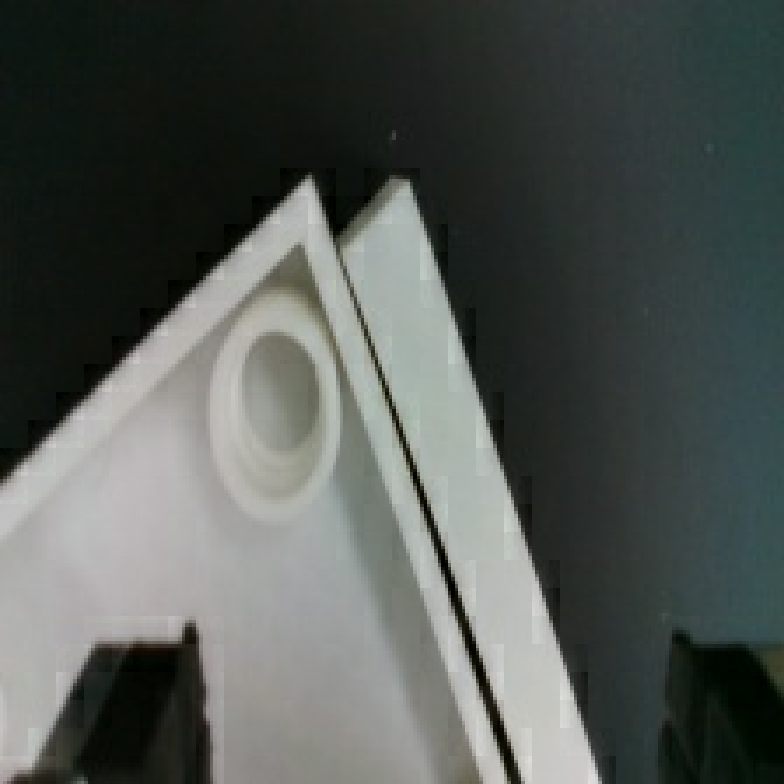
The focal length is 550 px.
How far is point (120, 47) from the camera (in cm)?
15.3
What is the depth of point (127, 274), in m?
0.16
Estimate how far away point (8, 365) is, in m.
0.16
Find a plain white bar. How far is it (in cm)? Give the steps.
Pixel: (439, 456)
Opposite edges: (427, 503), (506, 477)
Apparent size = √((506 - 427)² + (503 - 477)²) = 83 px
Real size ≈ 2.3 cm
Distance from the camera = focal length × real size / apparent size = 550 × 2.3 / 83 = 15.2 cm
